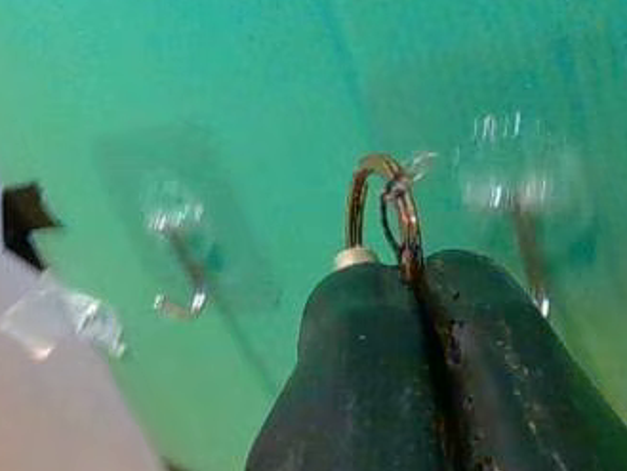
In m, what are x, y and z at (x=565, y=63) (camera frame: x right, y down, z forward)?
(0.042, -0.029, 0.126)

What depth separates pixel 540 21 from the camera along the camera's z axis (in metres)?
0.125

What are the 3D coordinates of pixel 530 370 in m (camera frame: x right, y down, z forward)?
(0.019, 0.012, 0.068)

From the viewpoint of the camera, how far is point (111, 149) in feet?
0.734

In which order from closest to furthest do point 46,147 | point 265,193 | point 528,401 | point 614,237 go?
1. point 528,401
2. point 614,237
3. point 265,193
4. point 46,147

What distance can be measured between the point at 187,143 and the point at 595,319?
4.33 inches

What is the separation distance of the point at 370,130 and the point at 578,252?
4.9cm

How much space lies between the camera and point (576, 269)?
14.6 centimetres

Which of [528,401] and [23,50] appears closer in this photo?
[528,401]

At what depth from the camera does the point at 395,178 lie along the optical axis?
0.124m

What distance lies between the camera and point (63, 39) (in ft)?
0.668

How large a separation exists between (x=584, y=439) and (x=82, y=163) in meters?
0.201

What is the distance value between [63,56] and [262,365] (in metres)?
0.106

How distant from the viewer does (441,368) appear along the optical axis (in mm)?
75

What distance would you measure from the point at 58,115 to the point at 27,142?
0.025 m

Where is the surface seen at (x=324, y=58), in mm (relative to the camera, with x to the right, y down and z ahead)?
(2, -37, 158)

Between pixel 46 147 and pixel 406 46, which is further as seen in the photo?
pixel 46 147

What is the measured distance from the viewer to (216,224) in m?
0.213

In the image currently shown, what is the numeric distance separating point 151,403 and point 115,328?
3.7 cm

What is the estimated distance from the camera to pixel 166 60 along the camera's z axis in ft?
0.613

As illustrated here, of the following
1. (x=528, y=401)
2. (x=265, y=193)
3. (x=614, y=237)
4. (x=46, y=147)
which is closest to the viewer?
(x=528, y=401)

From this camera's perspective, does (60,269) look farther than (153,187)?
Yes

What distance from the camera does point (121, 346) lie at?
294 mm
